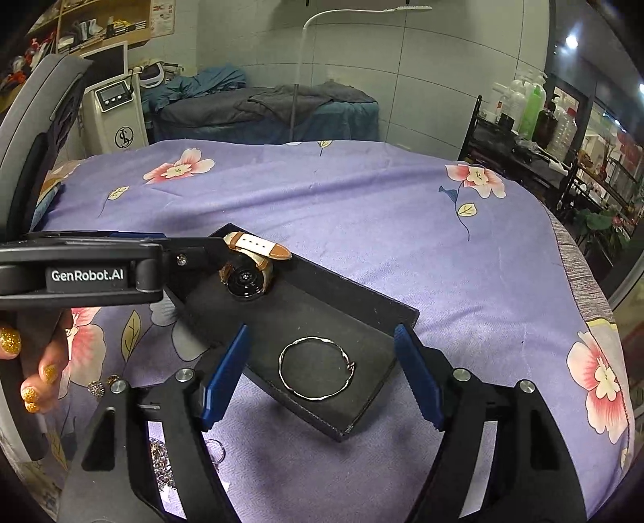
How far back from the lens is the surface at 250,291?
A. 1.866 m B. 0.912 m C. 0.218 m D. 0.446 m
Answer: C
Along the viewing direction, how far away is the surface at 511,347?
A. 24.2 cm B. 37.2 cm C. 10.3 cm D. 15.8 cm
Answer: D
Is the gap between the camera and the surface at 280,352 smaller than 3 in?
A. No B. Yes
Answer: A
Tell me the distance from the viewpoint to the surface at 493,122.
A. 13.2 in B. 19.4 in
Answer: B
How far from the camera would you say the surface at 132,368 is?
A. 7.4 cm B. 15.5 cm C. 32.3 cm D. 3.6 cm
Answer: B
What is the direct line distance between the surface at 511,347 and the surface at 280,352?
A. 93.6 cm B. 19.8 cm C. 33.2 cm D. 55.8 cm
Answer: B
